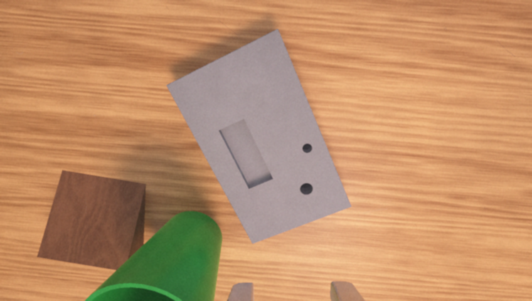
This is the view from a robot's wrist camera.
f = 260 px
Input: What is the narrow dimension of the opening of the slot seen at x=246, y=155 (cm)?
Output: around 2.3cm
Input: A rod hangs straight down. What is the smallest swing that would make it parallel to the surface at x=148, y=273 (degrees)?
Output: around 7°
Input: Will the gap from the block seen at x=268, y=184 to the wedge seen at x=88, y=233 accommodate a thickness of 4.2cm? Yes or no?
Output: yes
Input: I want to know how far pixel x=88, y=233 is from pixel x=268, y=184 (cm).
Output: around 18.1cm
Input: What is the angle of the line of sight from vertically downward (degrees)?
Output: around 16°
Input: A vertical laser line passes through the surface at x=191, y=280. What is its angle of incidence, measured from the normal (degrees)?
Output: around 83°
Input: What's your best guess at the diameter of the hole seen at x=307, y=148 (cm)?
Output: around 0.8cm
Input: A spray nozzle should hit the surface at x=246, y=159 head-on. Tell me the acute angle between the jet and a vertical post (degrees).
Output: around 0°
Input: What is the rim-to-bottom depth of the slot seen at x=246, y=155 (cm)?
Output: around 0.6cm
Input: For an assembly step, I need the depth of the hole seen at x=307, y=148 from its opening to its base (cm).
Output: around 1.0cm
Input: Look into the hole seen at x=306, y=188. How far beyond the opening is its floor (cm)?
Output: around 1.6cm
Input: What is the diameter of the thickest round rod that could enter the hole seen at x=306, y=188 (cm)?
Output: around 1.1cm
